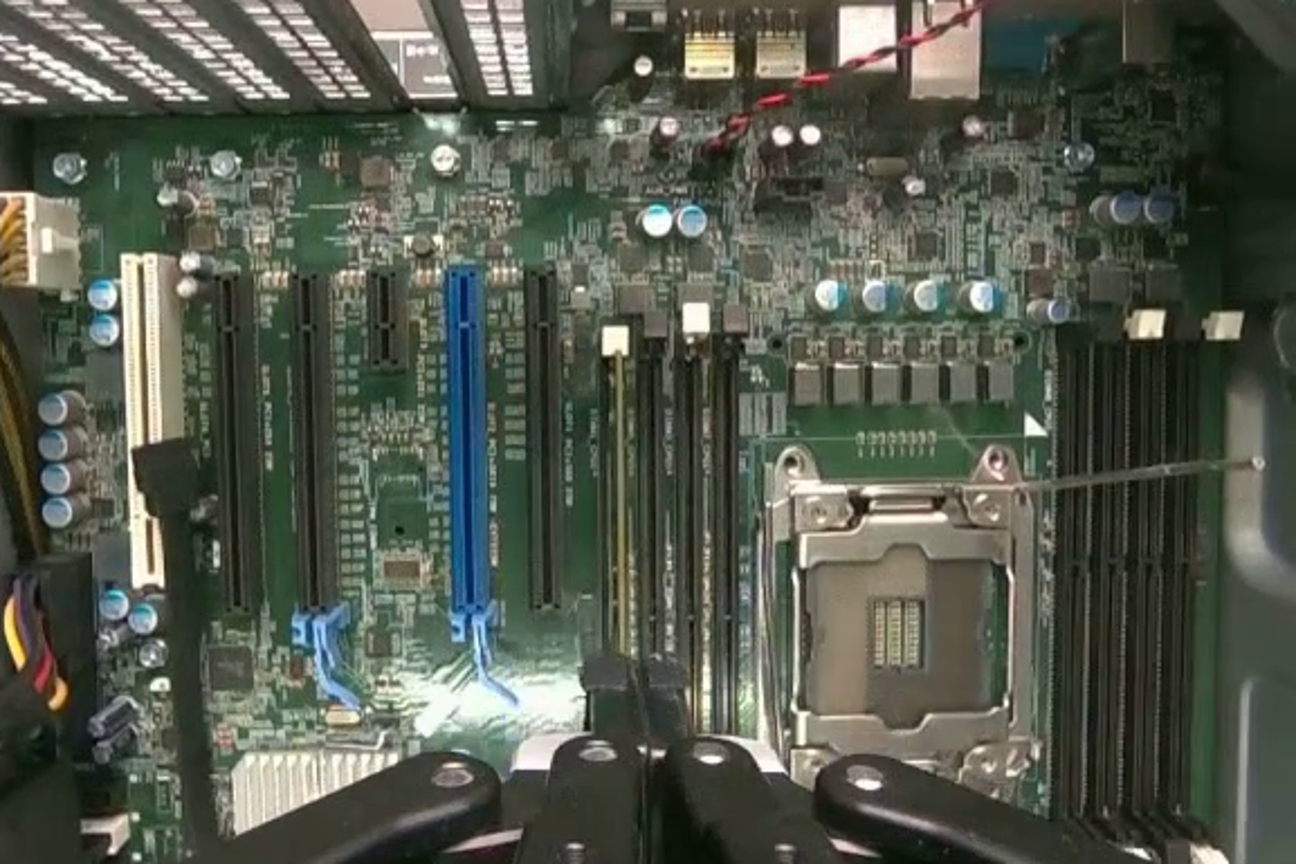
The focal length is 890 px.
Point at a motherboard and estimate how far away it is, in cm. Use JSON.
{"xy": [535, 393], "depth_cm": 23.8}
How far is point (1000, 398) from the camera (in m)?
0.236
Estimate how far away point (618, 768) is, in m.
0.103
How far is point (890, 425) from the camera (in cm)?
24.2
